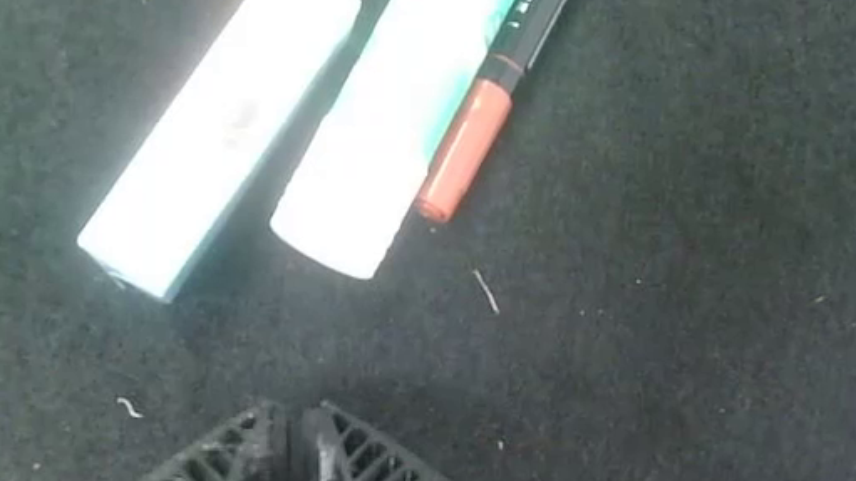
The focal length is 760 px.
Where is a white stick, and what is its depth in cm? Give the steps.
Location: (221, 129)
Edge pixels: (177, 94), (265, 156)
Size in the image = √((265 - 177)² + (156 - 94)²) = 108 px
True size ≈ 1.7 cm
Depth = focal length × true size / size in the image = 760 × 1.7 / 108 = 12.0 cm
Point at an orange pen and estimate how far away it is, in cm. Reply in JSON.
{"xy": [506, 77], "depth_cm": 14.4}
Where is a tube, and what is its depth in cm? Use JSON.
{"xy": [389, 111], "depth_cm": 13.1}
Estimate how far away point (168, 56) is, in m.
0.140
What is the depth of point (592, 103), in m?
0.155
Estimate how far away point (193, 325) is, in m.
0.139
